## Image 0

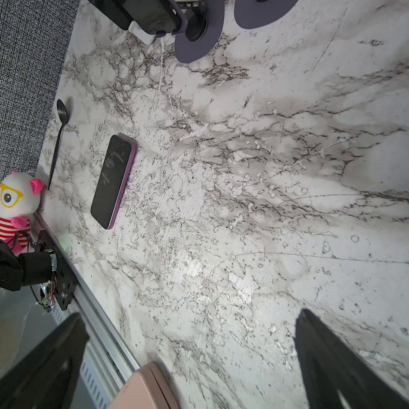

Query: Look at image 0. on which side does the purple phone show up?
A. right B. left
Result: B. left
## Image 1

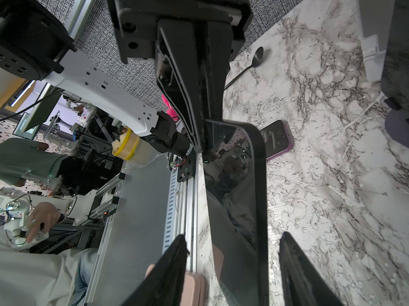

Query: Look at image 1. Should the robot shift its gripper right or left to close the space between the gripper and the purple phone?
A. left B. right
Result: B. right
